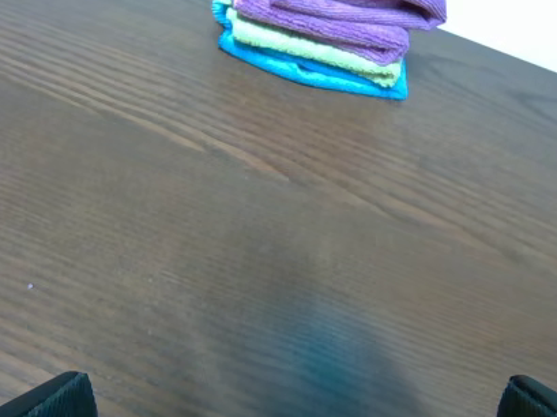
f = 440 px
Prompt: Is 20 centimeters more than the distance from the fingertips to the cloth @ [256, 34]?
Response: No.

